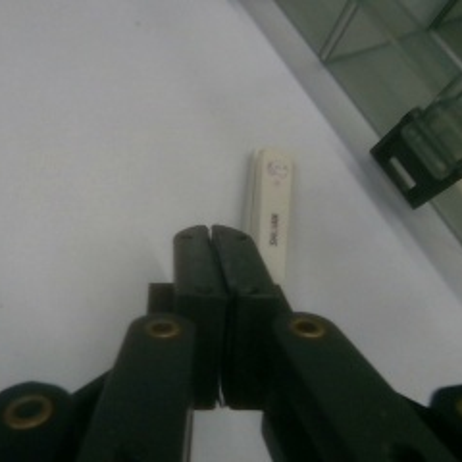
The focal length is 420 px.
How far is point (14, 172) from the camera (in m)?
0.137
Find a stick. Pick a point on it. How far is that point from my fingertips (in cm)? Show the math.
Where the fingertips would meet: pixel (203, 255), depth ≈ 11.2 cm
Stick: pixel (270, 197), depth ≈ 14.1 cm
Ahead = object depth − fingertip depth = 14.1 − 11.2 = 2.9 cm
Right of the fingertips ≈ 2.5 cm
Down from the fingertips ≈ -1.8 cm
Total distance = √(ahead² + right² + down²) = √(2.9² + 2.5² + (-1.8)²) = 4.2 cm
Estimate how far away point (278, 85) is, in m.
0.167
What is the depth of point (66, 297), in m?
0.123
